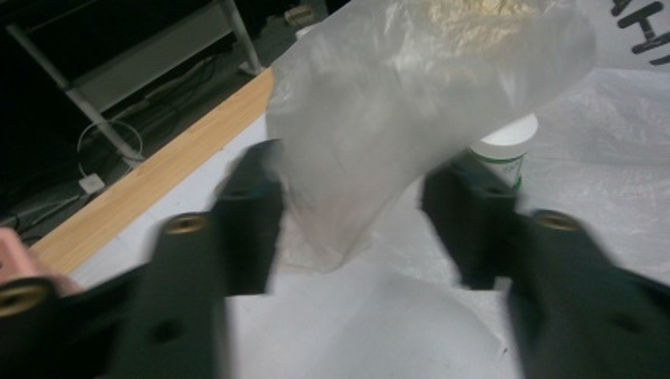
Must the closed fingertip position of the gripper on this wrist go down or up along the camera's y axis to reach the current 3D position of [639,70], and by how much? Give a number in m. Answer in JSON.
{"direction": "up", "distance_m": 0.097}

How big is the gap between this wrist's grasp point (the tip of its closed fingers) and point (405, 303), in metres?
0.126

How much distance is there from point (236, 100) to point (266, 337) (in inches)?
12.04

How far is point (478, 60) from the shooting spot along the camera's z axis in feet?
0.312

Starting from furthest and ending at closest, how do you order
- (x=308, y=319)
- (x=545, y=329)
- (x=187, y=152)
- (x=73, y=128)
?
(x=73, y=128), (x=187, y=152), (x=308, y=319), (x=545, y=329)

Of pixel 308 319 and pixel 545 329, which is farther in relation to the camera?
pixel 308 319

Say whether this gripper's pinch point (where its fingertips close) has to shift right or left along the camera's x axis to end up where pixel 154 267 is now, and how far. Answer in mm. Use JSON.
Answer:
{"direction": "left", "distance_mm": 40}

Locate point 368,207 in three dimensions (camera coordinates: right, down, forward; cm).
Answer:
(1.0, 0.5, 10.5)

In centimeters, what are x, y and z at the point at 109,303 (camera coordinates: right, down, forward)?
(-4.6, 2.3, 6.9)

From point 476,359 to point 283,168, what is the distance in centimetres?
15.1

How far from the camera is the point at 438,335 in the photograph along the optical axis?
19.0cm

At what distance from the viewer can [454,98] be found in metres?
0.095

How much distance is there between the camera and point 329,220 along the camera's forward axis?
107mm

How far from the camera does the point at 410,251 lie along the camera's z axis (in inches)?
8.86

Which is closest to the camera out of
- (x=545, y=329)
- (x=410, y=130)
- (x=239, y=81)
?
(x=545, y=329)

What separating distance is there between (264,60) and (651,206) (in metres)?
1.859

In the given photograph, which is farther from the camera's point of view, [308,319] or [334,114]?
[308,319]

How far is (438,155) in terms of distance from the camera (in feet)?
0.328

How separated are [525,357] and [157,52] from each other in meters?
1.715

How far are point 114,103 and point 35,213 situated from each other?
22.18 inches

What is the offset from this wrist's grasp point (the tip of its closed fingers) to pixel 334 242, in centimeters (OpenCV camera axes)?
(-0.5, 2.2, 0.6)

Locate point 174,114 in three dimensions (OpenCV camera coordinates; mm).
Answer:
(-793, -374, 1683)

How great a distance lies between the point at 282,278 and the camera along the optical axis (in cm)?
23.2

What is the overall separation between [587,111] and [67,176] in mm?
1797

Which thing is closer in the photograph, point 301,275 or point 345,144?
point 345,144

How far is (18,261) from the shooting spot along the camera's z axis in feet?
0.592

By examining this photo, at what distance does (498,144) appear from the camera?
199 mm
